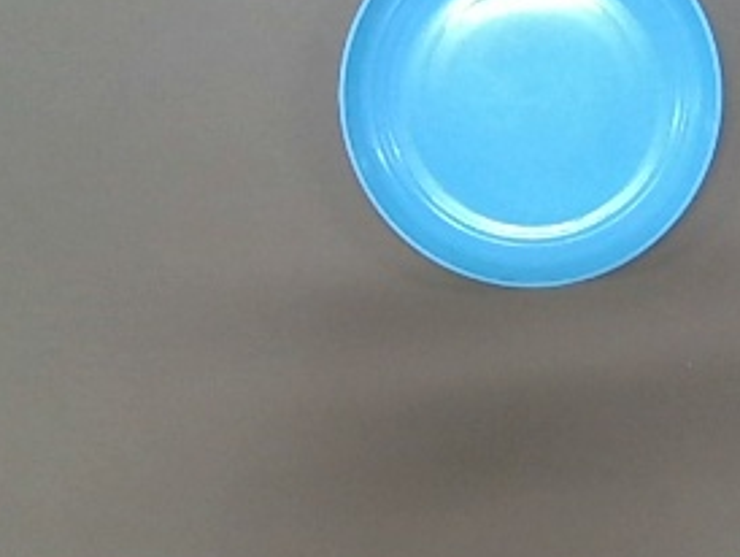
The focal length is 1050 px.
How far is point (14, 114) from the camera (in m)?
0.57
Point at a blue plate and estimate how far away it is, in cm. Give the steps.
Location: (527, 74)
Endpoints: (341, 95), (719, 95)
Apparent span = 719 - 341 = 378 px
Real span ~ 19.6 cm
Depth = focal length * real span / apparent span = 1050 * 19.6 / 378 = 54.4 cm
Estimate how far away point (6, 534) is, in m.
0.61
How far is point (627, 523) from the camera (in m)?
0.61
